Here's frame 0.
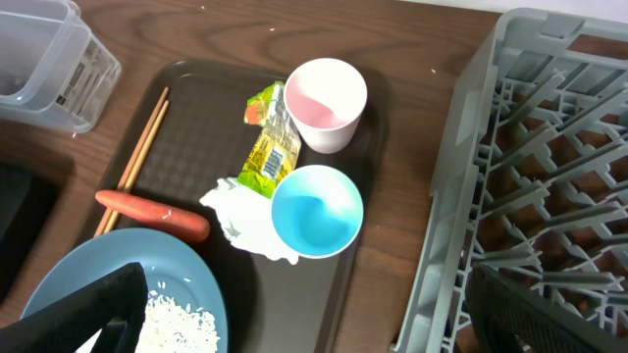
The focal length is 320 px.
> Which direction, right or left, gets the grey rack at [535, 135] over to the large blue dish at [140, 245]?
left
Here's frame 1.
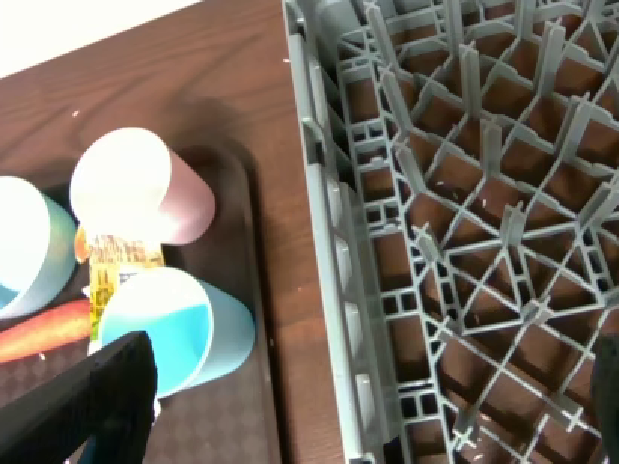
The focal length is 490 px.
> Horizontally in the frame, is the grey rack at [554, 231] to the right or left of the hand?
right
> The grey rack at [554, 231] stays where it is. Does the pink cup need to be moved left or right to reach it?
right
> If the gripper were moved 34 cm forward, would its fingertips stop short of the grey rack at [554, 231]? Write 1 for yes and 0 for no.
0
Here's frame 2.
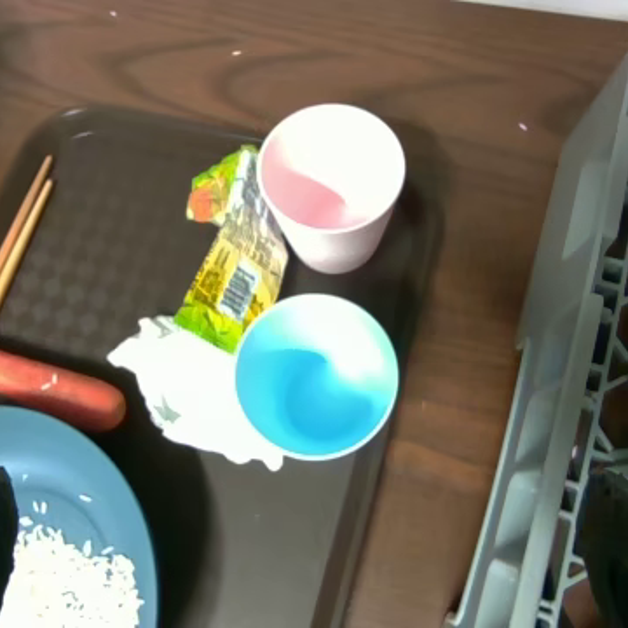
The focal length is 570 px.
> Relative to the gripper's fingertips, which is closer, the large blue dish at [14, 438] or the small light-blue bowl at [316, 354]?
small light-blue bowl
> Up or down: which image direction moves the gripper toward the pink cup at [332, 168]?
up
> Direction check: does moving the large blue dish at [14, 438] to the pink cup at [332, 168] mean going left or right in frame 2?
right
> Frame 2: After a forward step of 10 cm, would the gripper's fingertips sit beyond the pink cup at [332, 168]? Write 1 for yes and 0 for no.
0
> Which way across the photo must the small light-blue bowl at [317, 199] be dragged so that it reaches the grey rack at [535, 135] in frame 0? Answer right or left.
right
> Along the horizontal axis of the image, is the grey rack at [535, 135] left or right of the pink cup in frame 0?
right
